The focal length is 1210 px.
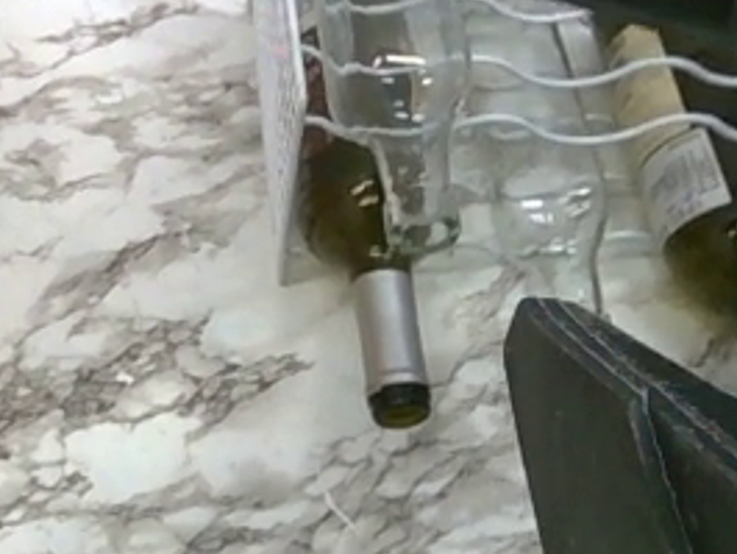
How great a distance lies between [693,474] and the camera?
100 mm

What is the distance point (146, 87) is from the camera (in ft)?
2.248

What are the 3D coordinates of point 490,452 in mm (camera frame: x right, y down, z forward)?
(56, 82, 593)

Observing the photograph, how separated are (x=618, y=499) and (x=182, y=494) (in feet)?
1.514

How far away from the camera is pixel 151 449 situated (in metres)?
0.568

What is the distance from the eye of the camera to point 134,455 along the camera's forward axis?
0.564 meters

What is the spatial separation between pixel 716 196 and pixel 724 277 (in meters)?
0.039

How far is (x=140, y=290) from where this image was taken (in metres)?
0.612

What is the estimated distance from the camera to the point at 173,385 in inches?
23.08

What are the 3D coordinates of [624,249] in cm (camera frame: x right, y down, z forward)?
(13.4, -1.6, 66.8)

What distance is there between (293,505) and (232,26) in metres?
0.303

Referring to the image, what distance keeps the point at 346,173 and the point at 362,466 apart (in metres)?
0.138

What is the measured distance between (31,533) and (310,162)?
217mm

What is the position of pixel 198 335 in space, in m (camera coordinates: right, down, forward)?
(-0.086, 0.029, 0.603)

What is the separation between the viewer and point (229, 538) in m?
0.551

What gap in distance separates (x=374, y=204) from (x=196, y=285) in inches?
4.23

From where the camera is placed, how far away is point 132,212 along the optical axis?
63.7cm

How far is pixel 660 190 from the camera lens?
63.0 centimetres
